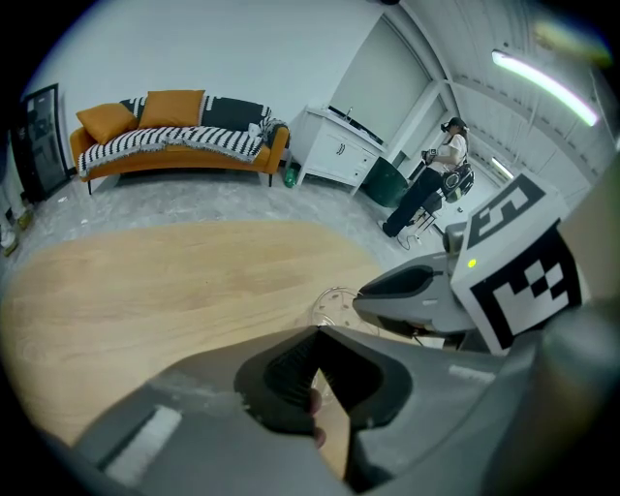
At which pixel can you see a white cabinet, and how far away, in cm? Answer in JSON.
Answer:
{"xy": [339, 145], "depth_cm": 127.8}

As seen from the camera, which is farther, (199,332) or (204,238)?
(204,238)

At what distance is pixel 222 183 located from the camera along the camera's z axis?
101.0 cm

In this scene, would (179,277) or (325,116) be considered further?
(325,116)

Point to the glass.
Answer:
[339, 302]

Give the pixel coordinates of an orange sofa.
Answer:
(174, 158)

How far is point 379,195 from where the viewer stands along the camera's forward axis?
7.032 ft

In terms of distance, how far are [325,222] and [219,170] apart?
3.639 feet

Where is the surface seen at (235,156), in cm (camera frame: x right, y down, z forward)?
(-53.9, -65.8, 83.8)

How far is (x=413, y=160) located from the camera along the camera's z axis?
2.489m

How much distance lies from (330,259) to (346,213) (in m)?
1.319

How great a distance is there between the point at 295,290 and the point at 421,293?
0.577 feet

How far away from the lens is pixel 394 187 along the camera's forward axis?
6.470 feet

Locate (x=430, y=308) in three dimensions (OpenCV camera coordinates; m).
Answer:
(0.082, 0.041, 0.083)

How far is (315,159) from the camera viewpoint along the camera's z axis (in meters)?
1.330

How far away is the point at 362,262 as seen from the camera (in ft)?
1.159

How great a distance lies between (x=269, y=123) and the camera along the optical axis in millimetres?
911

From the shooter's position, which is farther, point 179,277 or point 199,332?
point 179,277

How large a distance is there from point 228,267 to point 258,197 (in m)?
1.039

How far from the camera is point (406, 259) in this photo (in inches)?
59.40
